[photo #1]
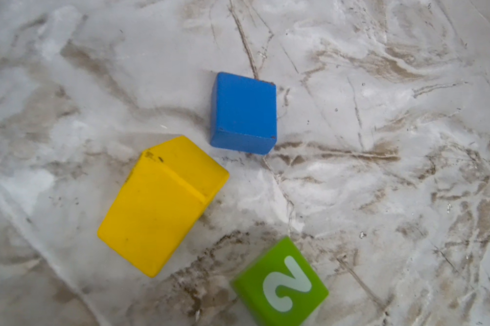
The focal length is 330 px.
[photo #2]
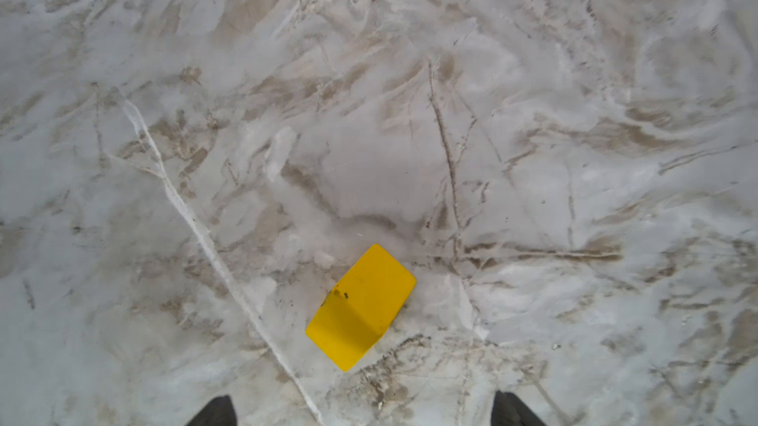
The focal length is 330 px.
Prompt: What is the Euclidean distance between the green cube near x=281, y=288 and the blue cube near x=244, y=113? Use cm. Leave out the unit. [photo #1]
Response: 7.6

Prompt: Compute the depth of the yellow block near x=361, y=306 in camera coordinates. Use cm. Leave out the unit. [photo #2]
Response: 15.0

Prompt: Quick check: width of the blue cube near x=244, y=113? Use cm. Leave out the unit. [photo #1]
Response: 3.1

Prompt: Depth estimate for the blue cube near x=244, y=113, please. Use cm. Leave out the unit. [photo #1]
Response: 15.5

